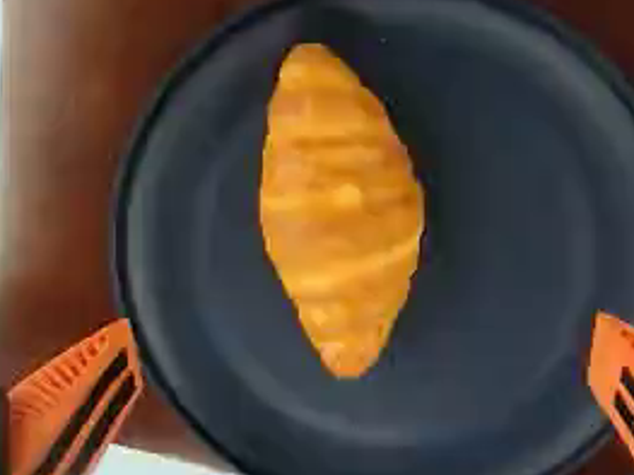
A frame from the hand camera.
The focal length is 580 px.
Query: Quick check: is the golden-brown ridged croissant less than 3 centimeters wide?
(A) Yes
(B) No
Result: (B) No
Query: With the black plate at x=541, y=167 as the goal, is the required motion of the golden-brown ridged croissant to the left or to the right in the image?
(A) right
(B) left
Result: (A) right
